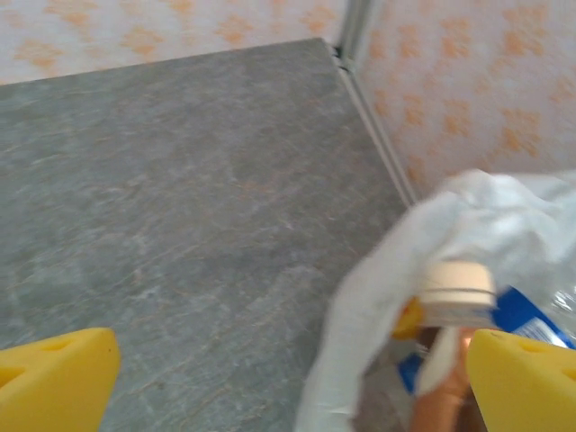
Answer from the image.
- How do point (494, 49) and point (344, 310) compare, which is closer to the camera?
- point (344, 310)
- Estimate the distance from the camera to the white-capped bottle located at (456, 293). I need it in cm.
- 15.7 centimetres
- Between point (47, 60) and point (191, 338), which is further from where the shot was taken?
- point (47, 60)
- Estimate the camera's range to point (511, 46). I need it in cm.
- 34.5 centimetres
- From the camera, how far is point (5, 214) in cm?
- 43.5 centimetres
- How far off is point (494, 49) from the white-capped bottle located at (456, 293) in cm?
- 32.5 centimetres
- Compute the depth of point (388, 163) in camera coordinates. I need it in cm.
- 53.4 centimetres
